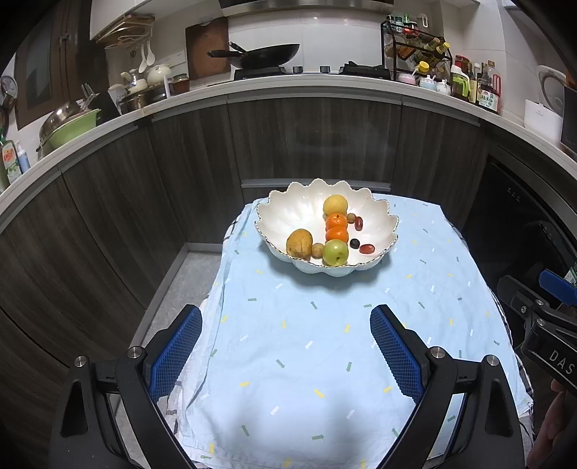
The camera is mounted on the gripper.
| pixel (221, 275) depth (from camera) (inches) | 15.7 |
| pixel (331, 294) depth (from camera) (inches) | 14.3 |
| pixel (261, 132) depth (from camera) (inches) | 27.4 |
